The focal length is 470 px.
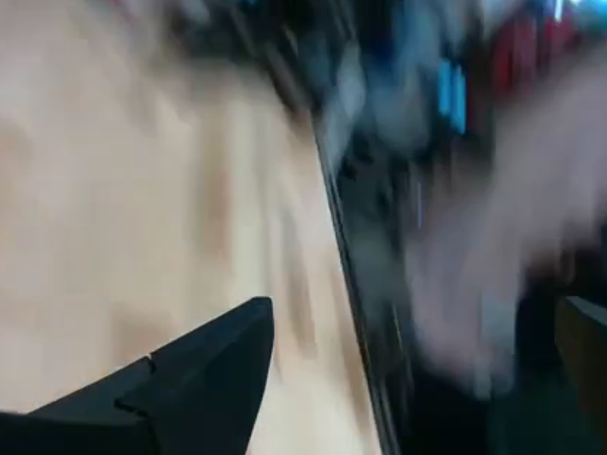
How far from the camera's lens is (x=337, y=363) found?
1.538 ft

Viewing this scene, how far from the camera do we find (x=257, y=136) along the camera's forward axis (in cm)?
64.2

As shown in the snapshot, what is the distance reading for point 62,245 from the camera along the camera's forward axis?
357mm

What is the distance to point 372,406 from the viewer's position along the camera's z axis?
0.463 meters

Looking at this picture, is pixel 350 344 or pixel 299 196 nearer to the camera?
pixel 350 344

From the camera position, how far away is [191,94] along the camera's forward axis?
0.594 m

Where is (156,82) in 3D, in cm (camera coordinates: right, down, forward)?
(-16.1, -16.2, 55.9)

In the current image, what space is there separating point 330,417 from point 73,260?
24.2 cm

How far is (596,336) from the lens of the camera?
3.25 inches

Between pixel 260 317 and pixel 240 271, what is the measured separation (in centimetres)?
36.7

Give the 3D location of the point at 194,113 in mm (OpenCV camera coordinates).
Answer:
(-124, -133, 574)

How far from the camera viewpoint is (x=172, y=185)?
47.2 cm

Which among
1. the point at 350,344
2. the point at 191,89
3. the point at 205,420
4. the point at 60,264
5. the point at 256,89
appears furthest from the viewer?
the point at 256,89

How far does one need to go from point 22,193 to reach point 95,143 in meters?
0.092

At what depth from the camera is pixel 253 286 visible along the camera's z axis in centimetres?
45.8

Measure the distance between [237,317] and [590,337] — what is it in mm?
70

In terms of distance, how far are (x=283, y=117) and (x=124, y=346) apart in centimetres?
47.7

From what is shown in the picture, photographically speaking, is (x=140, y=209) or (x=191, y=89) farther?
(x=191, y=89)

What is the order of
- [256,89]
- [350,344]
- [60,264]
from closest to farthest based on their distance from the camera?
[60,264]
[350,344]
[256,89]

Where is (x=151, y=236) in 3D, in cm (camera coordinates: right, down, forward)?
(-12.5, 0.8, 41.6)

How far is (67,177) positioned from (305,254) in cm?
25.0

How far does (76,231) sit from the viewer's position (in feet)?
1.221

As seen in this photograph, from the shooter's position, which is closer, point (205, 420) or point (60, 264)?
point (205, 420)
